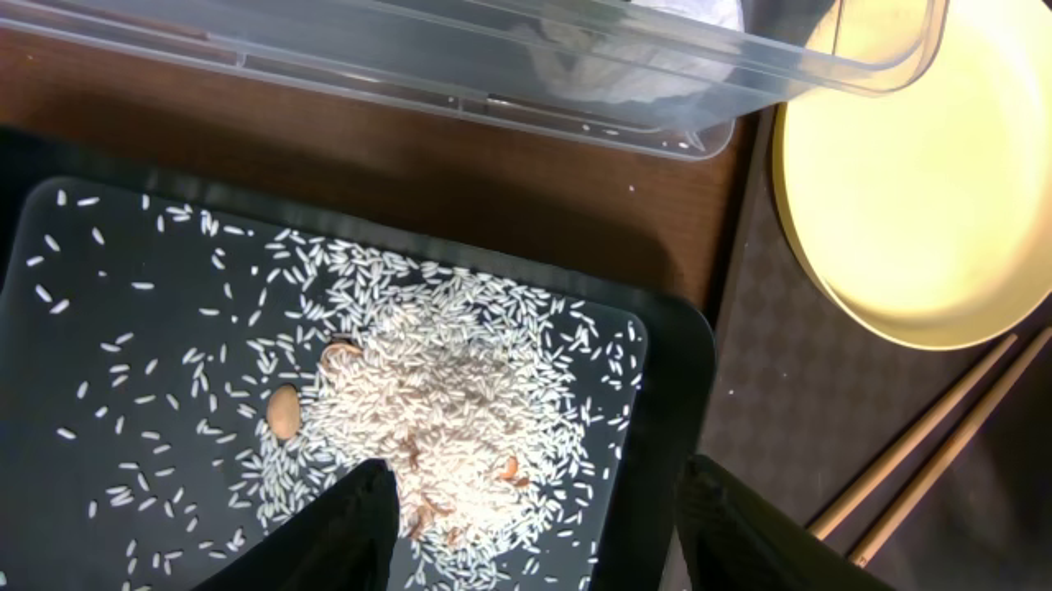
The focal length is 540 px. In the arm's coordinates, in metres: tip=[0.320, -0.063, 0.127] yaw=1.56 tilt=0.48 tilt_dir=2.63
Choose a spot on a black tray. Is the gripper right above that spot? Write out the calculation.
Black tray: pixel (35, 161)
Spot straight below the gripper: (451, 366)
Offset right in the picture ≈ -0.140 m
Offset up in the picture ≈ 0.074 m
Picture right, in the arm's axes = (cos(yaw), sin(yaw)) = (cos(1.56), sin(1.56)) = (0.011, 1.000)
Picture up, in the arm's axes = (-sin(yaw), cos(yaw)) = (-1.000, 0.011)
Move = offset right * picture right + offset up * picture up = -0.140 * (0.011, 1.000) + 0.074 * (-1.000, 0.011) = (-0.076, -0.139) m
Target = tip + move = (0.320, -0.063) + (-0.076, -0.139) = (0.244, -0.202) m
Distance to move = sqrt((-0.076)^2 + (-0.139)^2) = 0.158 m
Lined up (within 0.02 m)? 0.158 >= 0.02, so no
